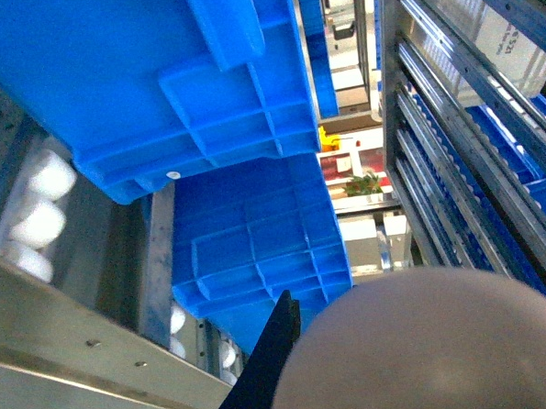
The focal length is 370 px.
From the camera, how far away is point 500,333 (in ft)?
0.208

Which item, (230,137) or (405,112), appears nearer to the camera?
(230,137)

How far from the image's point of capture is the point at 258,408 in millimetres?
78

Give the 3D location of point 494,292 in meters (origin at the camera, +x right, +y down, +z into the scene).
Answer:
(0.043, 0.017, 0.070)

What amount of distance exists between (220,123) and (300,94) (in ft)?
0.168

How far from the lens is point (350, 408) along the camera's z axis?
0.208 feet

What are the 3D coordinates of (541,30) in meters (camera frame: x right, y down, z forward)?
(0.342, -0.222, 0.466)

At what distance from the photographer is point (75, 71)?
7.80 inches

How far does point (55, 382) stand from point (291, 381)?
0.236 metres

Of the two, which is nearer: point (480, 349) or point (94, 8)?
point (480, 349)

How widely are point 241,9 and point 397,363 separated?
0.522 feet

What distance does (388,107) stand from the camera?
1177 mm

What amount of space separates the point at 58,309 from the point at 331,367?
15.9 cm

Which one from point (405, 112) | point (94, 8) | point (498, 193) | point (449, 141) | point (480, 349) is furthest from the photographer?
point (405, 112)

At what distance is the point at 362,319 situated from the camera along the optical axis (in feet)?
0.244

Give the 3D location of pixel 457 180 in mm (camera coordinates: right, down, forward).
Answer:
(453, -60, 896)

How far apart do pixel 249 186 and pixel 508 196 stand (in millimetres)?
515

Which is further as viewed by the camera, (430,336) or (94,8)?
(94,8)

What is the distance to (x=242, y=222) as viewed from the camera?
1.165ft

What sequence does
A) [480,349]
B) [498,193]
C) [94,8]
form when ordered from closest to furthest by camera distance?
[480,349], [94,8], [498,193]

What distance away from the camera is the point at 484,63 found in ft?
2.158

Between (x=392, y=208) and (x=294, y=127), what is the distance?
1.220 metres

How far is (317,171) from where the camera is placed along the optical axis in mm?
367
